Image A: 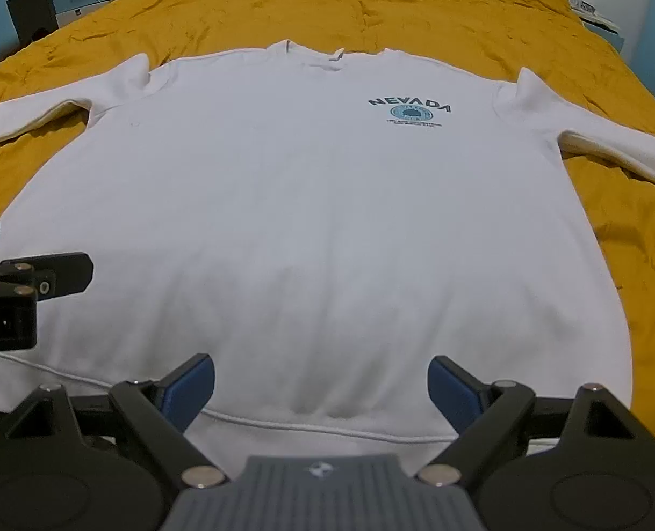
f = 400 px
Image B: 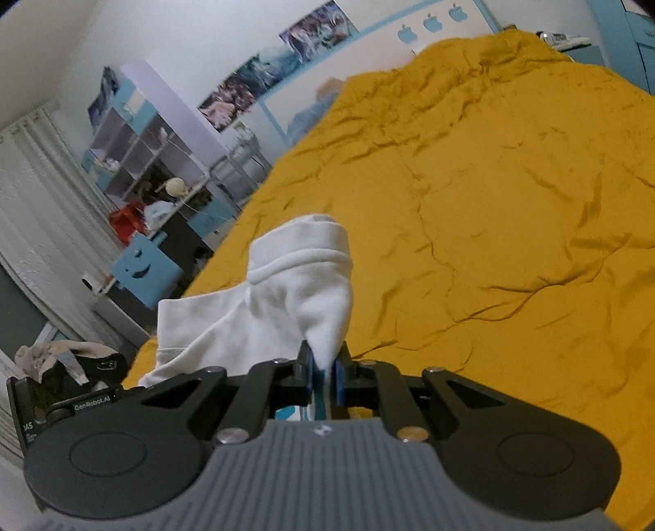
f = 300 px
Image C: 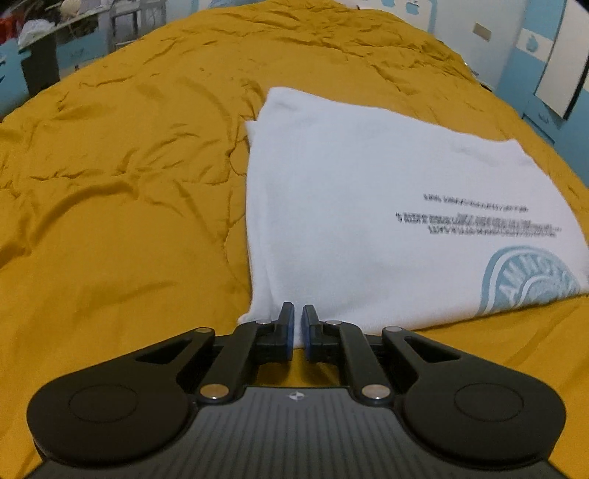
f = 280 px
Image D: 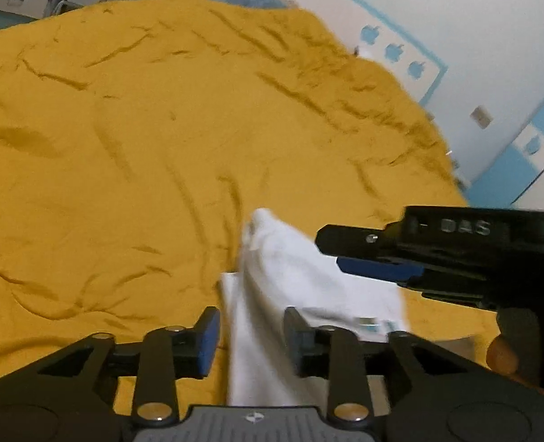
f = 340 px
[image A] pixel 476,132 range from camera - 0.399 meters
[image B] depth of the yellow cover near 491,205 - 0.425 meters
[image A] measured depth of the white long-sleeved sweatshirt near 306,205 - 0.284 meters
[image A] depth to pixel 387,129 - 0.387 meters
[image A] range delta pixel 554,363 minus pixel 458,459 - 0.144 meters
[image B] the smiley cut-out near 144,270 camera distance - 1.843 meters
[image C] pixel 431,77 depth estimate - 0.657 meters
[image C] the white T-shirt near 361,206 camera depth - 0.195 meters
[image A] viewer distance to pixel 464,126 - 0.408 meters
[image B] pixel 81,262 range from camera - 2.139 meters
